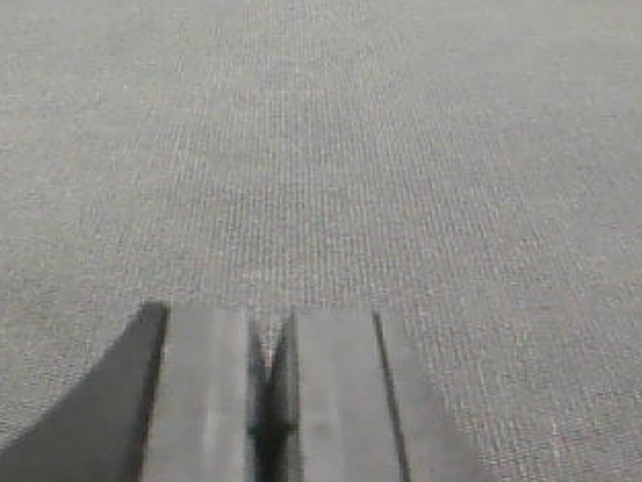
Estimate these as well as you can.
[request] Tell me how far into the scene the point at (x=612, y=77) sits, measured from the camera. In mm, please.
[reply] 510 mm
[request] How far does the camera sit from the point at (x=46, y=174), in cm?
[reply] 41.7 cm
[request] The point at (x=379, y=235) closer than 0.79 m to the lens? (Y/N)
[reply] Y
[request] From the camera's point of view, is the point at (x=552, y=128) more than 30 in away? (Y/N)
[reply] N
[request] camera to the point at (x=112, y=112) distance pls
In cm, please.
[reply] 46.8 cm
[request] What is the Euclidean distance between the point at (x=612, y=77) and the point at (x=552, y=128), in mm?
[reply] 72 mm
